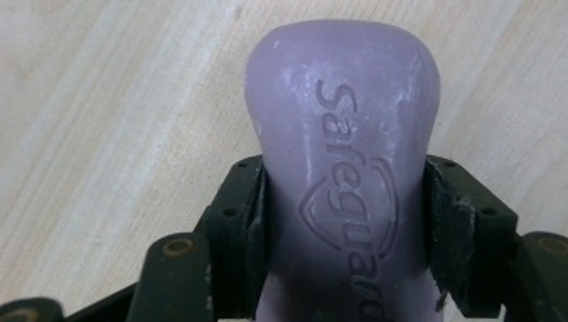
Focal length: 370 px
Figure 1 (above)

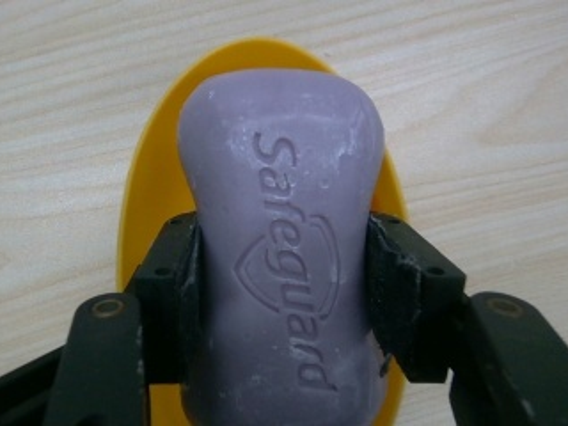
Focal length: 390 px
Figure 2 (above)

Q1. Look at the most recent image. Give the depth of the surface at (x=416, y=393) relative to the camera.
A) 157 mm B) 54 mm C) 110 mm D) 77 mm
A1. A

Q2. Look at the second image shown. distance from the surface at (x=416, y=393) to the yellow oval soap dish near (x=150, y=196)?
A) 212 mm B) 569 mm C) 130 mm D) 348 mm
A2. C

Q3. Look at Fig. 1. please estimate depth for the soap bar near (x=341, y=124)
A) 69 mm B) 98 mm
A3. A

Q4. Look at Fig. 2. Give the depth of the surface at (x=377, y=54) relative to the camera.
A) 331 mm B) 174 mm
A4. B

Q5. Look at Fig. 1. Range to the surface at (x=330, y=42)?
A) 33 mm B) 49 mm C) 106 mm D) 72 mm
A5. D

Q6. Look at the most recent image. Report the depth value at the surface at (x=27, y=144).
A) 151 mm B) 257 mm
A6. A

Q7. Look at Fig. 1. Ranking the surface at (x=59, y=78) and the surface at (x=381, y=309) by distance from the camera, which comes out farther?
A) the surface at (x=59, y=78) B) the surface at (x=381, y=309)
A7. A

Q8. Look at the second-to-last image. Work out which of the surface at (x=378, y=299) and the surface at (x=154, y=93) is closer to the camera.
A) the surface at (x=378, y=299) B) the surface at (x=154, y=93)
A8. A

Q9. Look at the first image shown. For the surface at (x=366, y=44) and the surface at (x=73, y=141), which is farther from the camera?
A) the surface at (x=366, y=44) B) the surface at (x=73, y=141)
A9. B

